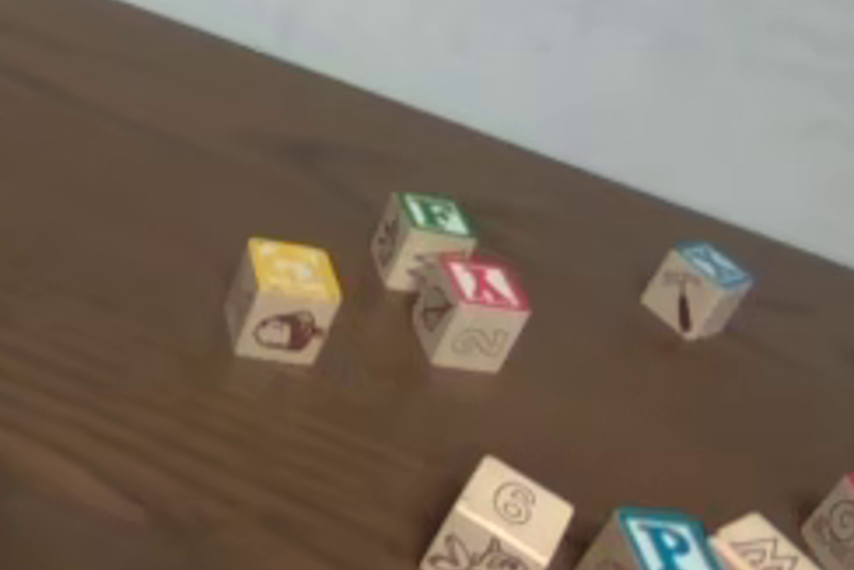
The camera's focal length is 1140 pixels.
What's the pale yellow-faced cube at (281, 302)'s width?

Probably around 3.8 centimetres.

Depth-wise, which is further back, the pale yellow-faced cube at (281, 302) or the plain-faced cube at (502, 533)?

The pale yellow-faced cube is the farther one.

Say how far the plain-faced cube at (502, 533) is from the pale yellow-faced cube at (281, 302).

Somewhere around 11.0 centimetres.

